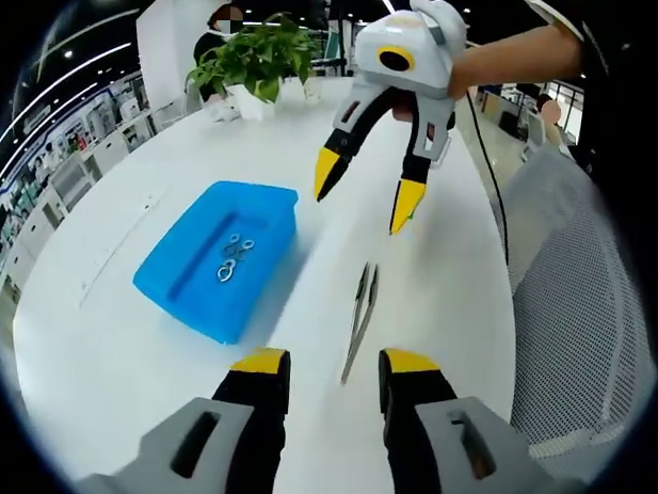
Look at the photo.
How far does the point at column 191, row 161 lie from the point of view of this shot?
It's 16.8 inches away.
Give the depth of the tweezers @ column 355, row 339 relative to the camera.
Depth: 7.1 inches.
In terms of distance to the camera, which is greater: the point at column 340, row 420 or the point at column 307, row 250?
I'd go with the point at column 307, row 250.
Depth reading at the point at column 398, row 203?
The camera is 7.2 inches from the point at column 398, row 203.
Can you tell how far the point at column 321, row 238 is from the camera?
Roughly 10.2 inches.
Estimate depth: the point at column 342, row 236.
Somewhere near 10.3 inches.
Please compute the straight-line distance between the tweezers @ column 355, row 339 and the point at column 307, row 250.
Looks like 4.4 inches.
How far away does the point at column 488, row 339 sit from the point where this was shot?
The depth is 6.6 inches.
